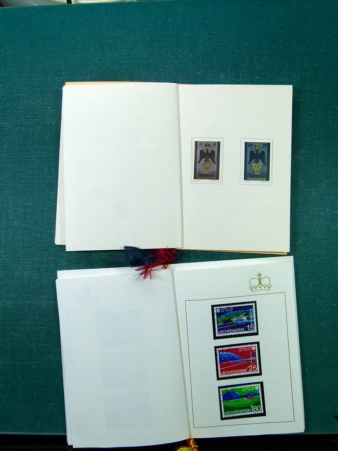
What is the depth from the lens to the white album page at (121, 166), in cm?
29.2
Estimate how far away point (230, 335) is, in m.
0.285
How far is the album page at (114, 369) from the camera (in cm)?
28.6
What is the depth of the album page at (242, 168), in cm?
29.2
